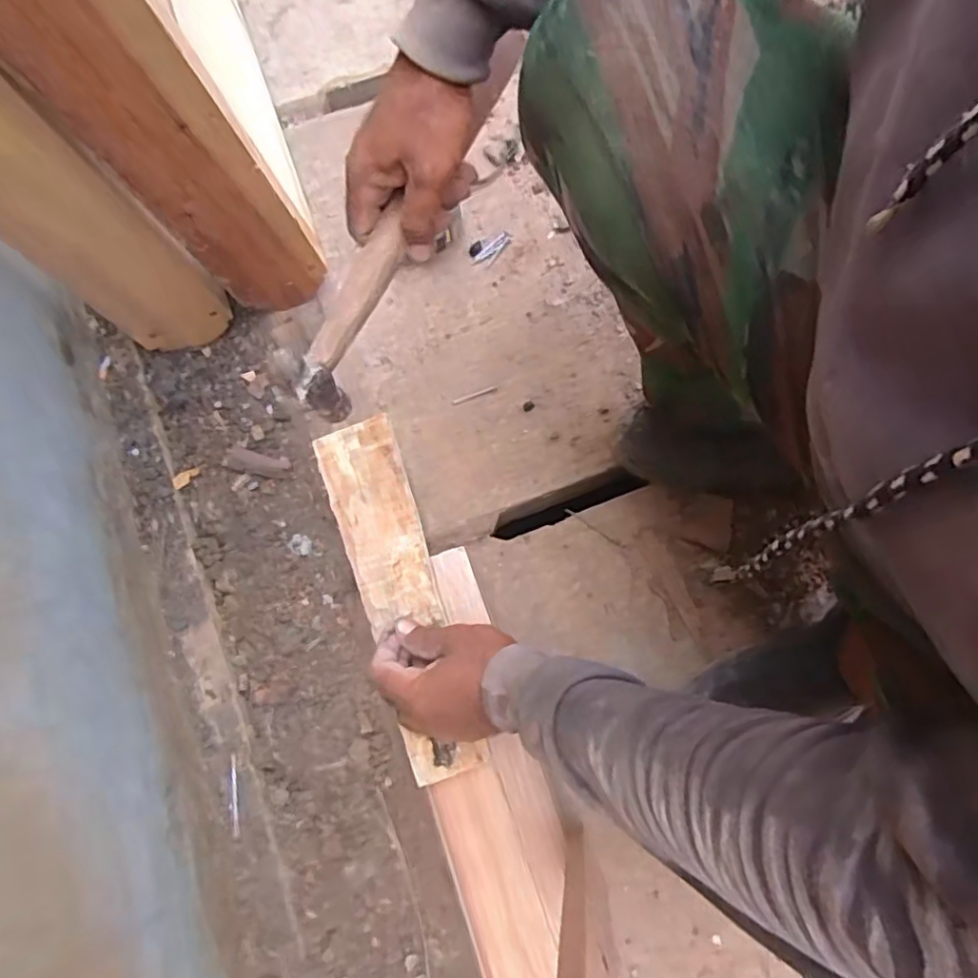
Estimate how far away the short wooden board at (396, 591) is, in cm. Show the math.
Endpoints: (349, 426), (455, 775)
Actual size ≈ 33.8 cm
Size in pixels = √((455 - 349)² + (775 - 426)²) = 365 px
Focal length ≈ 650 px
Distance = focal length · actual size / size in pixels = 650 · 33.8 / 365 = 60.2 cm
